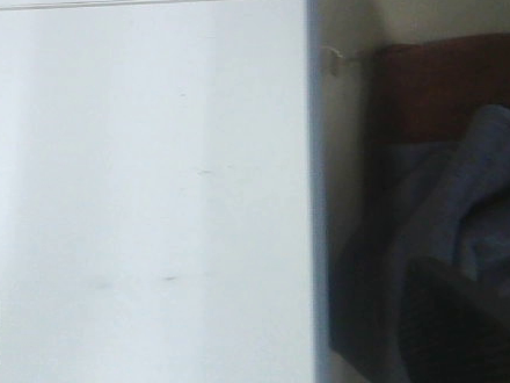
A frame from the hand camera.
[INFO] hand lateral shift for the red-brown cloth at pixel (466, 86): right 8.1 inches
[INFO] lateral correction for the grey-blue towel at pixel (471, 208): right
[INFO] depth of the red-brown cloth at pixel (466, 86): 16.5 inches
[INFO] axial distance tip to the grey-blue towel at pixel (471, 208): 9.6 inches
